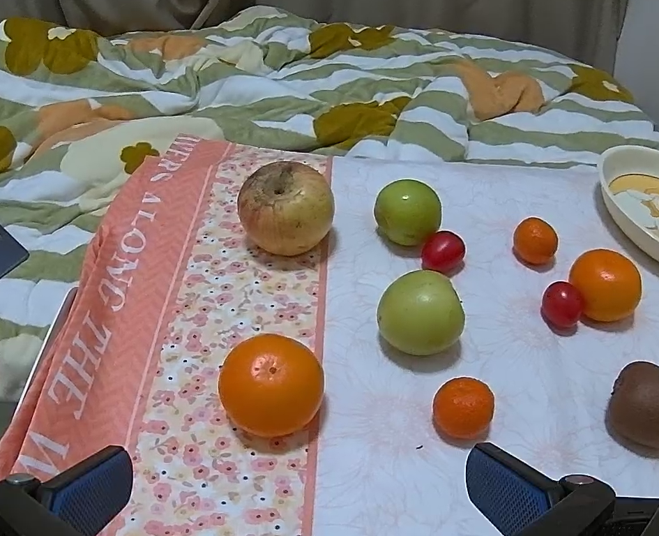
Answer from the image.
<question>The spot at column 50, row 266: how much farther than the spot at column 364, row 405 (metres)?</question>
<answer>0.361</answer>
<question>distance between the spot at column 233, row 53 and the spot at column 50, row 266 (metres)?</question>
<answer>0.708</answer>
<question>Camera-to-spot at column 525, row 268 range (metres)?</question>
<answer>0.397</answer>
